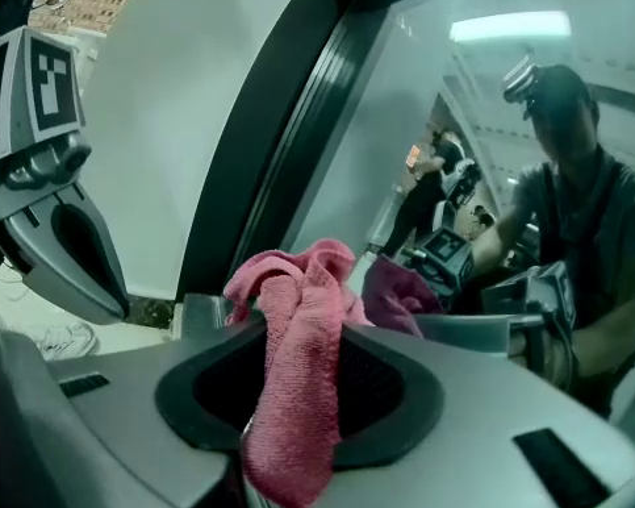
Prompt: Distance of the point at column 406, row 125 from the lens in centimeters? Leave out the unit.
Response: 44.0

Prompt: Which is closer to where the photo was taken from, the point at column 145, row 66 or the point at column 295, row 348?
Response: point at column 295, row 348

Prompt: What depth would a depth sensor at the camera report for the point at column 188, row 129 in centimeters? Leave out the unit.
Response: 24.8

